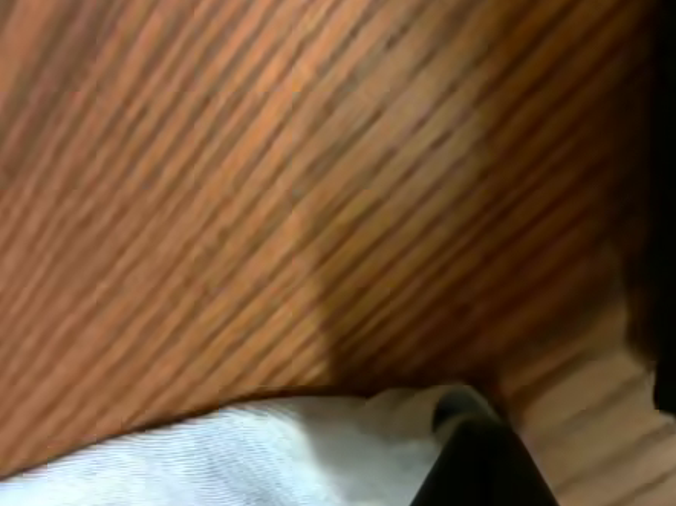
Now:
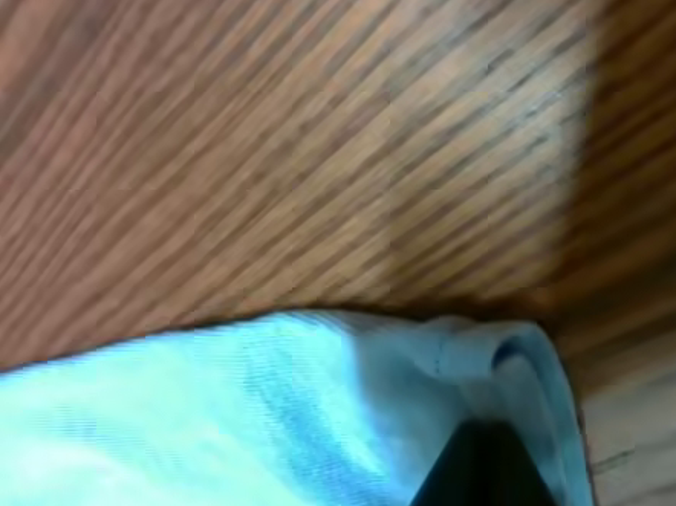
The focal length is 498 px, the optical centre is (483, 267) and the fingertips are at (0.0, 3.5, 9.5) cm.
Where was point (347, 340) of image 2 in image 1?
[299, 422]
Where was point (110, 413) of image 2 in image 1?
out of view
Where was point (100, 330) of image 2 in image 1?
[57, 439]
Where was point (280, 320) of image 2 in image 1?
[231, 414]
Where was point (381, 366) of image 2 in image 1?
[335, 440]
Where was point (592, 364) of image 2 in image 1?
[520, 409]
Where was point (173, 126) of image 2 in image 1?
[102, 245]
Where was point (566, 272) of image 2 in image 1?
[479, 333]
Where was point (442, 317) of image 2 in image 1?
[385, 391]
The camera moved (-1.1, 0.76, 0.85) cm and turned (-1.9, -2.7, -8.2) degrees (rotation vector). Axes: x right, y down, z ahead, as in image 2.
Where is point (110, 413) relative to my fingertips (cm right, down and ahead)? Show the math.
In image 1: out of view, so can't triangulate
Estimated depth ≈ 11.8 cm
Right of the camera ≈ -9.0 cm
Down from the camera ≈ 3.5 cm
Offset = (right, down, depth) - fingertips = (-9.0, 3.5, 11.8) - (0.0, 3.5, 9.5) = (-9.0, 0.0, 2.3) cm
Between the fingers? no
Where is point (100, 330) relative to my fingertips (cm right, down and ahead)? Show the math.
In image 1: (57, 439)
Lens distortion: small
Without the rotation = (57, 439) rotated by (1.9, 2.7, 8.2) degrees = (82, 357)
Shift in y = 357 - 330 = 27 px
Pixels from centre = 357 - 267 = 90 px
Depth = (focal length · move down - pixels from centre · move ahead) / shift = (498 · 0.76 - 90 · 0.85) / 27 = (378.48 - 76.5) / 27 = 301.98 / 27 = 11.2 cm
Right of the camera = (x - centre x) · depth / focal length = (100 - 483) · 11.2 / 498 = -8.6 cm
Down from the camera = (y - centre y) · depth / focal length = (330 - 267) · 11.2 / 498 = 1.4 cm
Offset = (right, down, depth) - fingertips = (-8.6, 1.4, 11.2) - (0.0, 3.5, 9.5) = (-8.6, -2.1, 1.7) cm
Between the fingers? no
